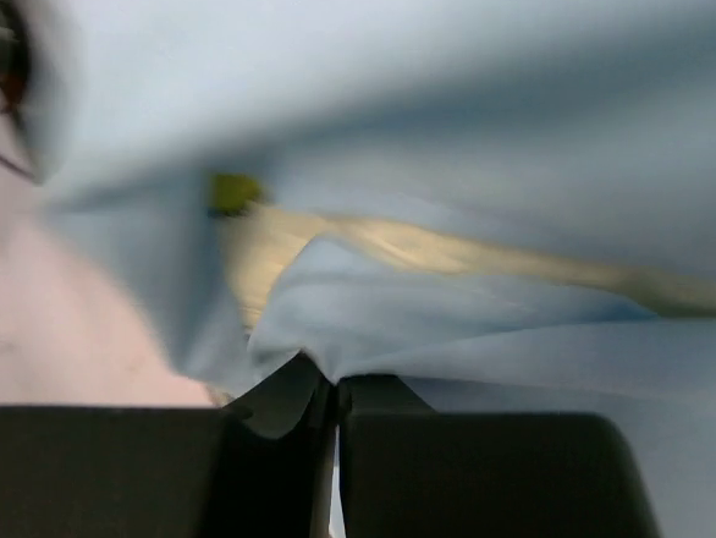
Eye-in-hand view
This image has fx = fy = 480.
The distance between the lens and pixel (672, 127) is 13.8 cm.
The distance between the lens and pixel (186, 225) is 24.8 cm.
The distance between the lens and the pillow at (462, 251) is 16.6 cm.
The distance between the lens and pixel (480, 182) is 16.8 cm.
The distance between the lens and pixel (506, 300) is 15.4 cm.
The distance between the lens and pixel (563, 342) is 14.3 cm.
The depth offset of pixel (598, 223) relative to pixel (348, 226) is -4.2 cm.
